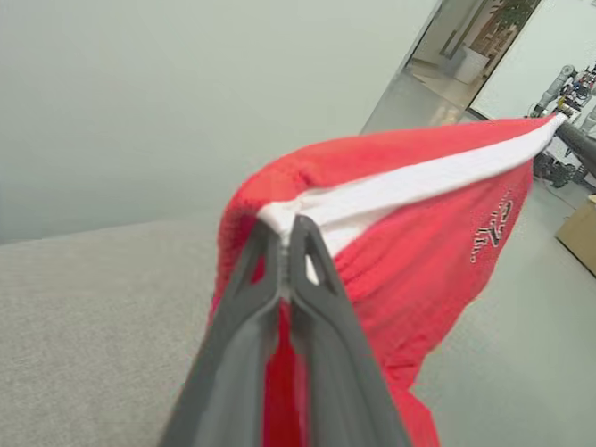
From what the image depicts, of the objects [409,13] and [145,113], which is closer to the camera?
[145,113]

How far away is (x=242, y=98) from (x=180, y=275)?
1.728ft

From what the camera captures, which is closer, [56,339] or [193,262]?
[56,339]

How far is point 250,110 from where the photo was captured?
925mm

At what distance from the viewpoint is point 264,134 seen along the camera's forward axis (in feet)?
3.326

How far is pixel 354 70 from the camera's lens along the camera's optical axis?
1079mm

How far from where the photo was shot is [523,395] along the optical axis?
60.2 centimetres

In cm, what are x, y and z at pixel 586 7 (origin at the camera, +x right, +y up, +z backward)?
(219.6, 164.6, -332.1)

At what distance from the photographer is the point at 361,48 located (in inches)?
40.70

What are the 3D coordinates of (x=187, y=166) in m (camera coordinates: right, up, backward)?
(-0.235, 0.123, -0.916)

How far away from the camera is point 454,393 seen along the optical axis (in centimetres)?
52.1

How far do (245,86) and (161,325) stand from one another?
0.602 m

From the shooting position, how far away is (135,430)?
31.4 cm

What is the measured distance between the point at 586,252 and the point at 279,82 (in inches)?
80.05

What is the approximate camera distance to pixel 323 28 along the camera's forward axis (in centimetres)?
90.8

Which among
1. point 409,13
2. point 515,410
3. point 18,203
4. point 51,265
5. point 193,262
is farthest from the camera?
point 409,13

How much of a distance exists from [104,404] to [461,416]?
38.0 centimetres

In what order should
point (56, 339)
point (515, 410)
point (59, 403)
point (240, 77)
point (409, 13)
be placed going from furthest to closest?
point (409, 13) → point (240, 77) → point (515, 410) → point (56, 339) → point (59, 403)

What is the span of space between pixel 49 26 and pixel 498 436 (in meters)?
0.753

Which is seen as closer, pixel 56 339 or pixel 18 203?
pixel 56 339

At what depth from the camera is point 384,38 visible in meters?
1.071

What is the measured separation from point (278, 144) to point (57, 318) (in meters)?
0.787

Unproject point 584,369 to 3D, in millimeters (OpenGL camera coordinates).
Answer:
(941, -481, -1491)
